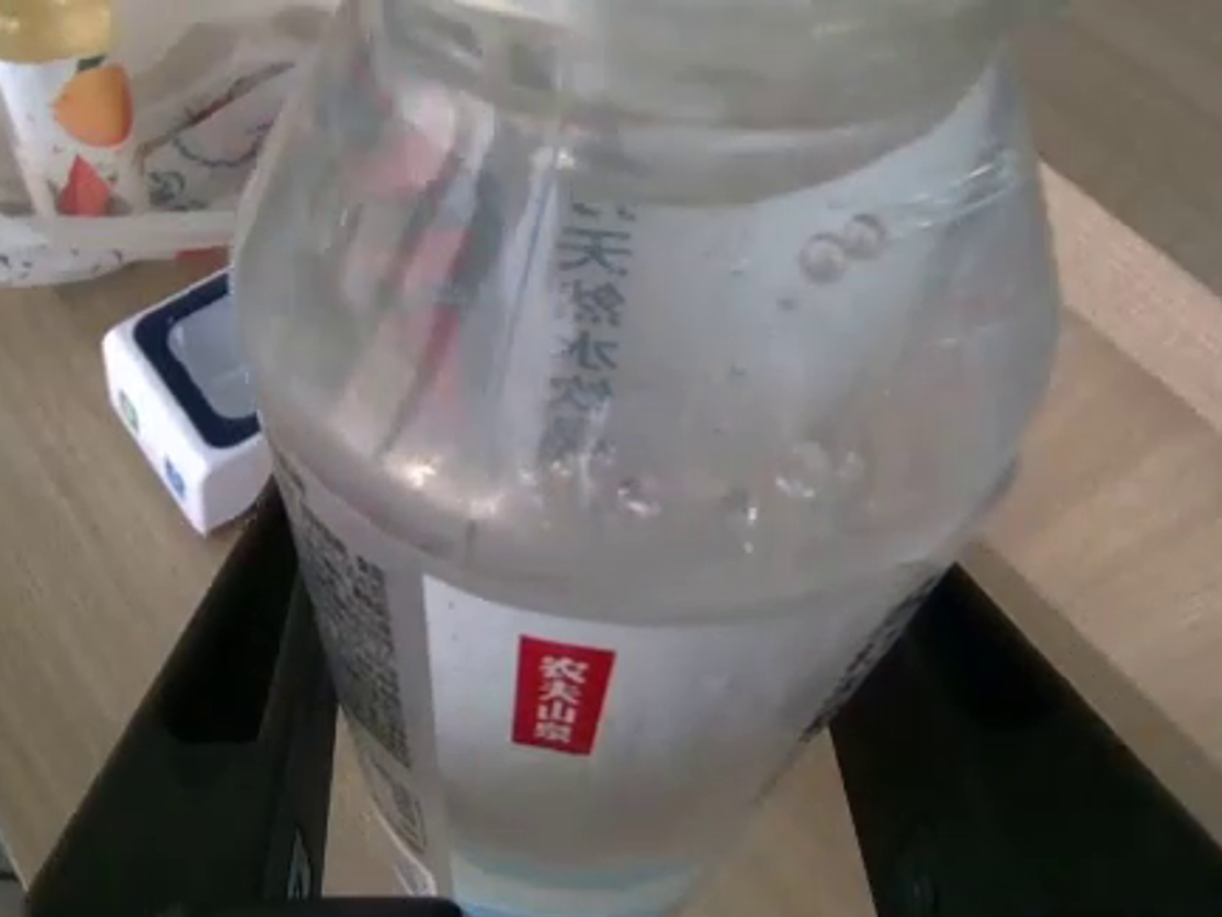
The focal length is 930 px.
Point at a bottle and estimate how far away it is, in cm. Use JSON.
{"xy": [71, 165], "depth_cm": 47.0}
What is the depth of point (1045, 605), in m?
0.49
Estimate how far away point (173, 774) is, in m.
0.08
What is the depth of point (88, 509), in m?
0.45
